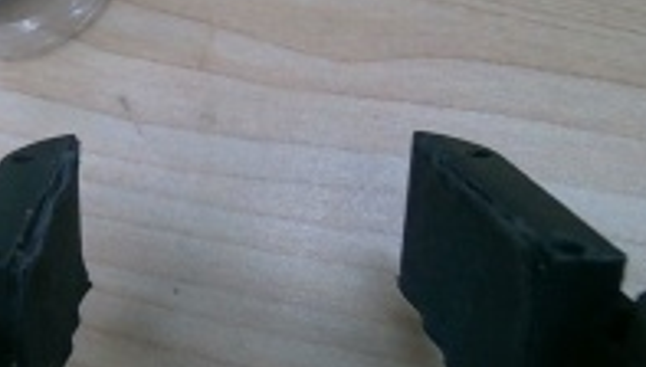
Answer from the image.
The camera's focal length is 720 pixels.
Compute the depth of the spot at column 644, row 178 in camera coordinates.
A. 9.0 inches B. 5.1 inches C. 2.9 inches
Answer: B
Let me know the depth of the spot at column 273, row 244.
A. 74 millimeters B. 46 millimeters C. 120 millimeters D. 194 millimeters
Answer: C
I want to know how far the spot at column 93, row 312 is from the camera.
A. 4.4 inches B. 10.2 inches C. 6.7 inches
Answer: A
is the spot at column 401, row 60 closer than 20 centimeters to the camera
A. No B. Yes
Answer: B
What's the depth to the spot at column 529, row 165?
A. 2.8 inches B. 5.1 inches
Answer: B
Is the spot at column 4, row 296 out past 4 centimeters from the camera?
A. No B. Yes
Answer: B
